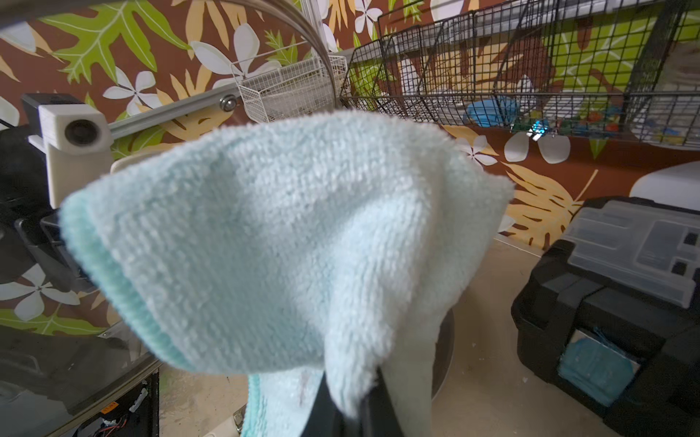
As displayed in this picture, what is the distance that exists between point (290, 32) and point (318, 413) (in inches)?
34.55

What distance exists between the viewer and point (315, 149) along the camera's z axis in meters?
0.063

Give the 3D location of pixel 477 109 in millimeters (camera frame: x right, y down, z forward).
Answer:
(189, -148, 359)

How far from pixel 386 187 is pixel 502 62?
463mm

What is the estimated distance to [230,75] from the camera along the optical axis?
0.663 meters

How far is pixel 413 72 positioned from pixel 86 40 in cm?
68.7

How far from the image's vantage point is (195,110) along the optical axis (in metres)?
0.629

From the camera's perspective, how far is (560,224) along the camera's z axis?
0.474 metres

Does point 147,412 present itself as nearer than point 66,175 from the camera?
No

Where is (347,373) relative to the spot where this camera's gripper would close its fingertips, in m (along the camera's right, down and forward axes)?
(-0.001, -0.011, -0.028)

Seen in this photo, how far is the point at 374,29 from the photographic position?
59.4cm

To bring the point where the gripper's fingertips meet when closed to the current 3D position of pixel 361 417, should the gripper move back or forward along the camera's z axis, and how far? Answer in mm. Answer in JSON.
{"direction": "back", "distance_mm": 32}

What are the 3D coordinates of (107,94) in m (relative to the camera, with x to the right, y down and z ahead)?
(-0.530, -0.254, 0.537)

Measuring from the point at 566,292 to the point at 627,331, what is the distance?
48 mm

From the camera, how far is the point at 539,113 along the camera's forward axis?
305 millimetres

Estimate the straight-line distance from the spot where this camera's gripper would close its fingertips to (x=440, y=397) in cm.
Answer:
34.9

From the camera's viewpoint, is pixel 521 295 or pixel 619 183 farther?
pixel 619 183

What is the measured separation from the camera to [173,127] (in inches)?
24.40

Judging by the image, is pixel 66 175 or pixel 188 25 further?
pixel 188 25

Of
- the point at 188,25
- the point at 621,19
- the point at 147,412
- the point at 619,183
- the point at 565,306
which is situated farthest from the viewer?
the point at 188,25

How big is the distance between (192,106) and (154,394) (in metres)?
0.599

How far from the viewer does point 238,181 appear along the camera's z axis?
0.200 feet

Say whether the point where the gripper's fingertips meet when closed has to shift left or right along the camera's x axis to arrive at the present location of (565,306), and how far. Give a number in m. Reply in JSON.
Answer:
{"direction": "right", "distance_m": 0.220}

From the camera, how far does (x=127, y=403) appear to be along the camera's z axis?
17.60 inches

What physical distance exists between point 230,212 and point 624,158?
0.533m

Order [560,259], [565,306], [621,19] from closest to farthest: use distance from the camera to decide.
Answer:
[565,306] → [560,259] → [621,19]

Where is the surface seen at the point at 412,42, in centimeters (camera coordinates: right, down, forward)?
(13.2, -33.9, 50.6)
